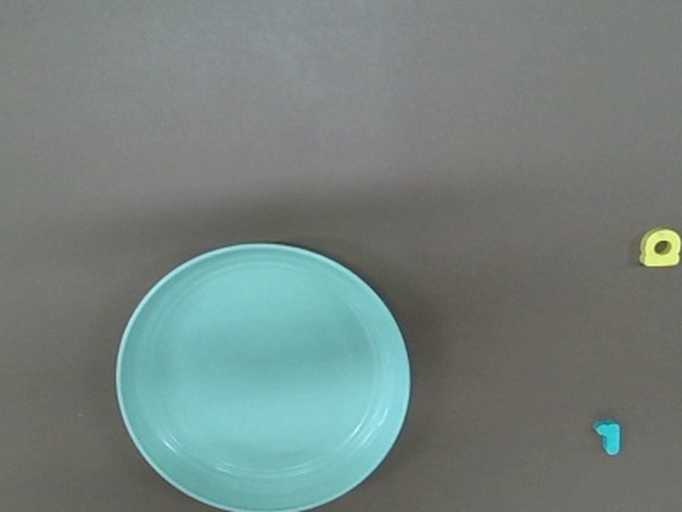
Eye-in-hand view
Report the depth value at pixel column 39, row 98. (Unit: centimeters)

41.0 cm

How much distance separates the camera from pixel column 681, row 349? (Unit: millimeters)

476 mm

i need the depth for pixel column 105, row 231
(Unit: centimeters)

43.1 cm

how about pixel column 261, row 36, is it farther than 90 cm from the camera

no

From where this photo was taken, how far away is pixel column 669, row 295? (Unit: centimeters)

46.7 cm

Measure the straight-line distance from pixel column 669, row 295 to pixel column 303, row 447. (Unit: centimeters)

27.7 cm

